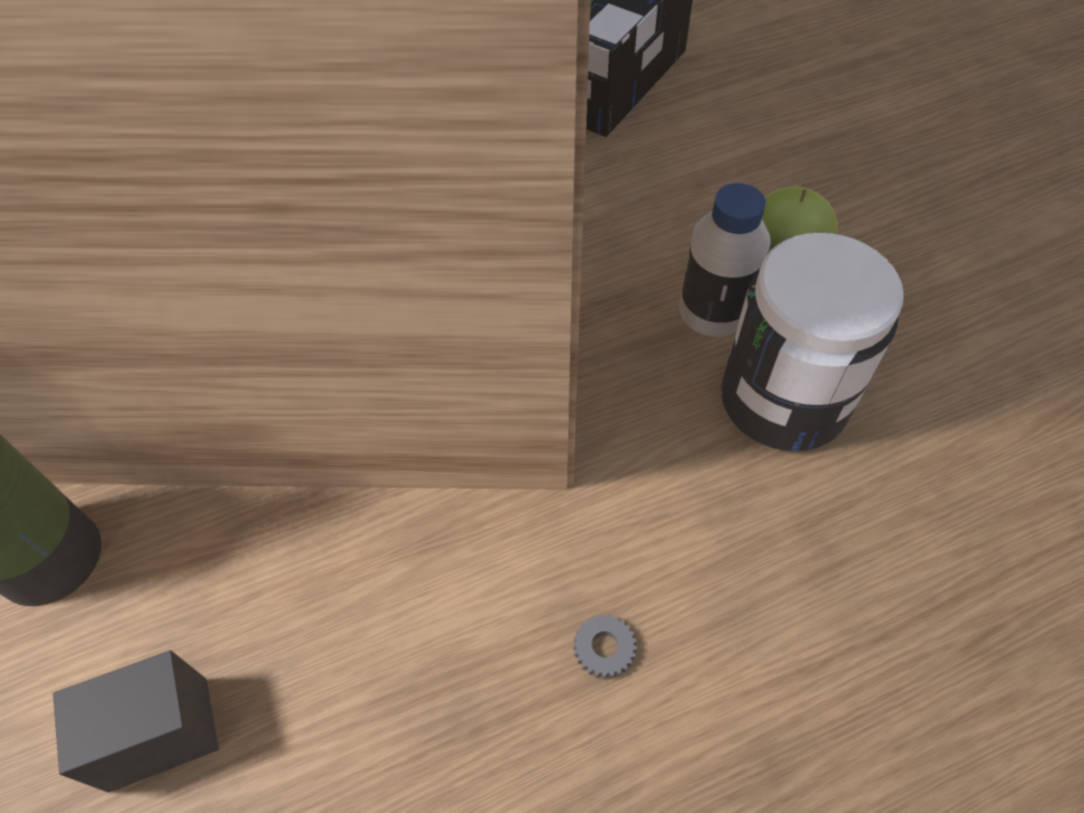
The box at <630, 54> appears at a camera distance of 0.657 metres.
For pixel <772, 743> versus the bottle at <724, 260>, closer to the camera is pixel <772, 743>.
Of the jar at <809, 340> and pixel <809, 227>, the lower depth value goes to the jar at <809, 340>.
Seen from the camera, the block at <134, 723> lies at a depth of 0.399 metres.
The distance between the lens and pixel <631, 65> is 0.668 metres.
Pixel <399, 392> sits 0.434 metres from the camera.
